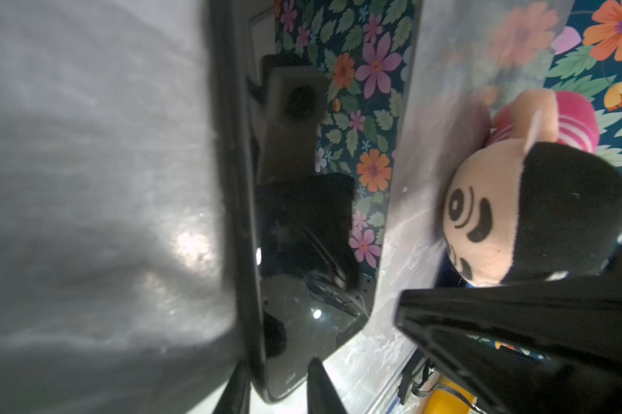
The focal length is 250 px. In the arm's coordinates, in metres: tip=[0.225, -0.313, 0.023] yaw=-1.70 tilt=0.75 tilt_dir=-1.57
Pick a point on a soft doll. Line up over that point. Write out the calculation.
Soft doll: at (502, 203)
Spot straight below the gripper: (257, 353)
Offset right in the image ≈ 0.163 m
Offset up in the image ≈ 0.037 m
Image right, in the arm's axes = (cos(yaw), sin(yaw)) = (cos(-1.70), sin(-1.70)) = (-0.129, -0.992)
Image up, in the arm's axes = (-sin(yaw), cos(yaw)) = (0.992, -0.129)
Move = offset right × image right + offset up × image up = 0.163 × (-0.129, -0.992) + 0.037 × (0.992, -0.129) = (0.016, -0.166) m
New position = tip + move = (0.225, -0.313) + (0.016, -0.166) = (0.241, -0.479) m
Length of the move = √(0.016² + (-0.166)²) = 0.167 m
Lined up before the move (within 0.02 m)? 0.167 ≥ 0.02, so no
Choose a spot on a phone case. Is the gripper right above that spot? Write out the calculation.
Phone case: at (233, 196)
Spot straight below the gripper: (257, 353)
Offset right in the image ≈ -0.008 m
Offset up in the image ≈ 0.062 m
Image right, in the arm's axes = (cos(yaw), sin(yaw)) = (cos(-1.70), sin(-1.70)) = (-0.129, -0.992)
Image up, in the arm's axes = (-sin(yaw), cos(yaw)) = (0.992, -0.129)
Move = offset right × image right + offset up × image up = -0.008 × (-0.129, -0.992) + 0.062 × (0.992, -0.129) = (0.063, 0.000) m
New position = tip + move = (0.225, -0.313) + (0.063, 0.000) = (0.288, -0.313) m
Length of the move = √(0.063² + 0.000²) = 0.063 m
Lined up (within 0.02 m)? 0.063 ≥ 0.02, so no
